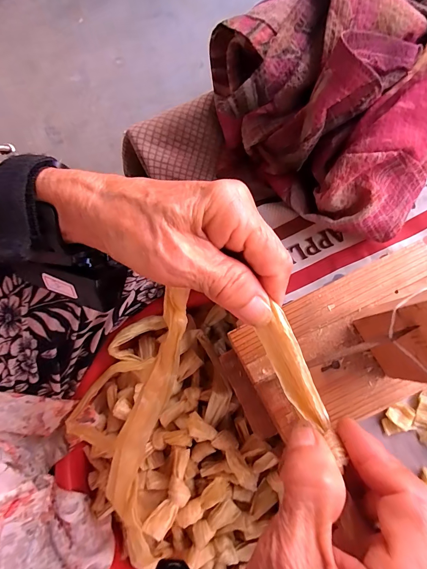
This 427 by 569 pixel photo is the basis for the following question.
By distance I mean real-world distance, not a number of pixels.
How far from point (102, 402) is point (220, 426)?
140 mm

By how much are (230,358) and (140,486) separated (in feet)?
0.586

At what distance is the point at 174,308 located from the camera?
0.757ft

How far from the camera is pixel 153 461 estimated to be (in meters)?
0.328

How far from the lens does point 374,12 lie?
0.640 ft

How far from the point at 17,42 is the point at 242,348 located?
3.413 ft

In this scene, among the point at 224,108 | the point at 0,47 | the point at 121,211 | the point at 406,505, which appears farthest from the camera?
the point at 0,47

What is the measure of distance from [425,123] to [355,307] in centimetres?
13.2

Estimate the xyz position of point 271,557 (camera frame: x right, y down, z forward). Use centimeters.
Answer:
(2.2, 10.4, 12.2)

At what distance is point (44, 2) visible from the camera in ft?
2.843

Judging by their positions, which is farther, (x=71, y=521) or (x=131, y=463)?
(x=71, y=521)

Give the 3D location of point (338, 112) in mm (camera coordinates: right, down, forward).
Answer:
(84, -114, 207)

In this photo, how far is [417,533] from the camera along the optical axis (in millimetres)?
110

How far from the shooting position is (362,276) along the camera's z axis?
21.6 cm

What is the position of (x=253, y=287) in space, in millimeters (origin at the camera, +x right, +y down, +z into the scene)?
(20, 2, 158)

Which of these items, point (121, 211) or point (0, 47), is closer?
point (121, 211)

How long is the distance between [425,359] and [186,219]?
0.129 meters

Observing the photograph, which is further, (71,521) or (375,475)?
(71,521)

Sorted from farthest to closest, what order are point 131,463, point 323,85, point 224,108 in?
point 131,463 > point 224,108 > point 323,85

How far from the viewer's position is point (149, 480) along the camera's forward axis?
12.38 inches

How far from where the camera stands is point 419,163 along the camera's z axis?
21.4 cm

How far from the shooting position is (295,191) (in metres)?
0.260

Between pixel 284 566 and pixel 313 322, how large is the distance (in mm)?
130
